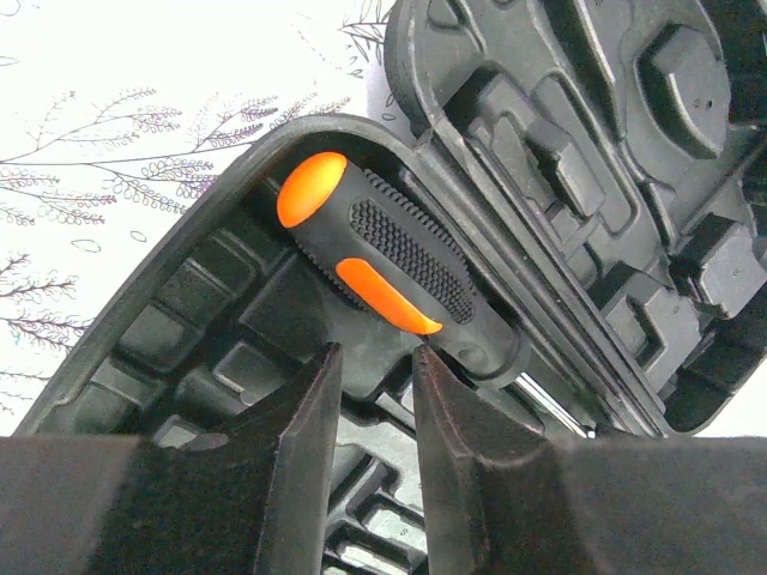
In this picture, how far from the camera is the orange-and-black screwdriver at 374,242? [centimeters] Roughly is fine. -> 12 cm
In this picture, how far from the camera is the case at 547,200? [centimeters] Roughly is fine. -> 17 cm
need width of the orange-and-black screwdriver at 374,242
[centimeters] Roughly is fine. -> 3 cm
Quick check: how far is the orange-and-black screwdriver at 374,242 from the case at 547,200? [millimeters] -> 81 mm
